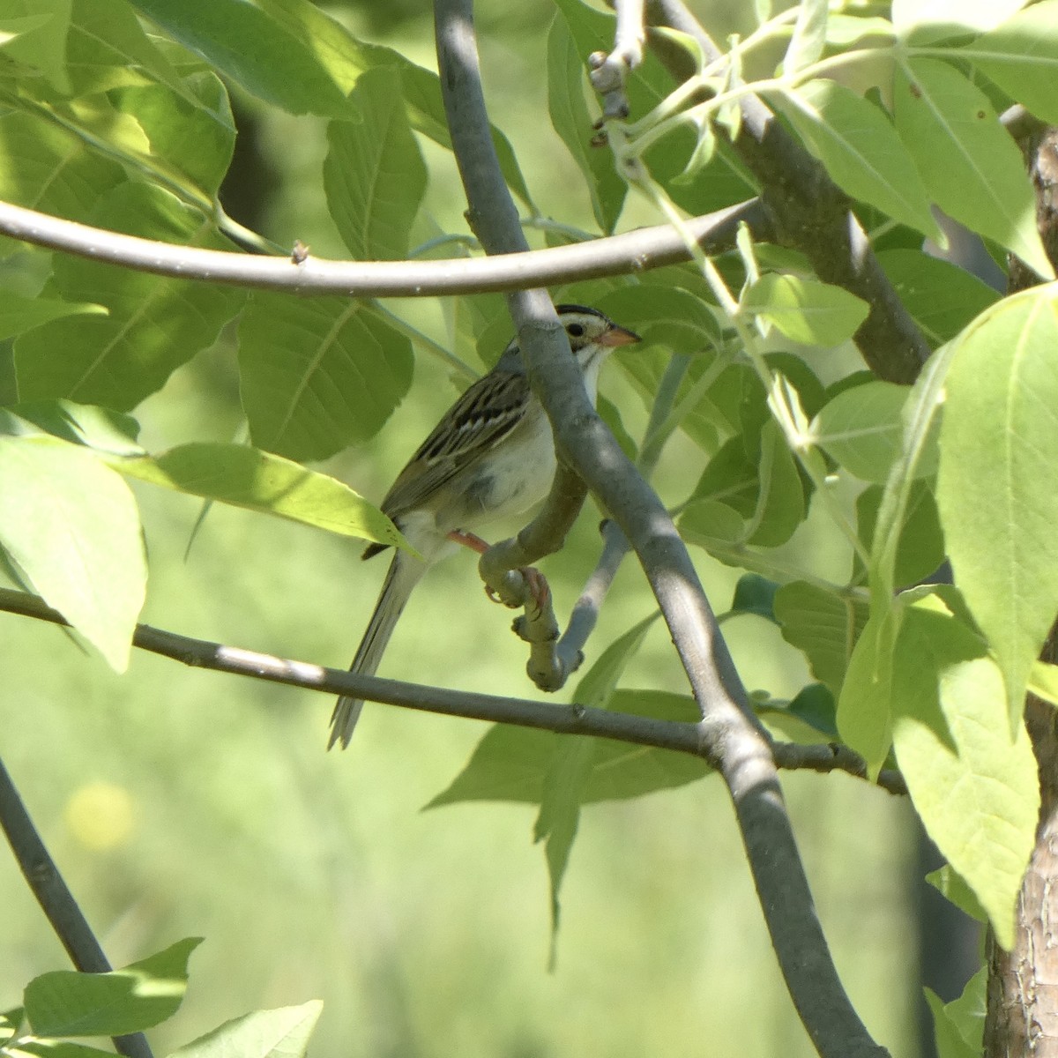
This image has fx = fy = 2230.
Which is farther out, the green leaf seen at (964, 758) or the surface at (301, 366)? surface at (301, 366)
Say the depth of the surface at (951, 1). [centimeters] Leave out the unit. 57.8
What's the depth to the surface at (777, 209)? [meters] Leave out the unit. 0.662
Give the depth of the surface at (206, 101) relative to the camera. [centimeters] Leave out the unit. 70.9
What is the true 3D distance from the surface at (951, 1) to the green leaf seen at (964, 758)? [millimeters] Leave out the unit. 195
